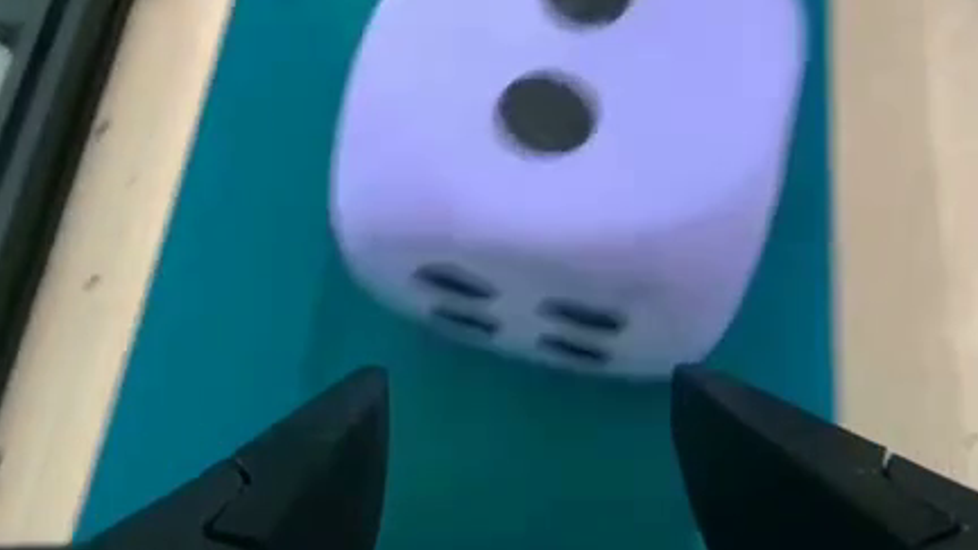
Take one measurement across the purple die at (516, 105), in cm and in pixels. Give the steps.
Physical size ≈ 7.5 cm
Opposite edges: (357, 58), (780, 183)
Size in pixels = √((780 - 357)² + (183 - 58)²) = 441 px
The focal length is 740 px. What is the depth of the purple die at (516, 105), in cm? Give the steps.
Distance = focal length · physical size / size in pixels = 740 · 7.5 / 441 = 12.6 cm
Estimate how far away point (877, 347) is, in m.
0.18
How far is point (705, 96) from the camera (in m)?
0.12
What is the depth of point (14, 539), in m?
0.19
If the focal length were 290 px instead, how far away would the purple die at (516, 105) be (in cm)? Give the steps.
Distance = focal length · physical size / size in pixels = 290 · 7.5 / 441 = 4.9 cm
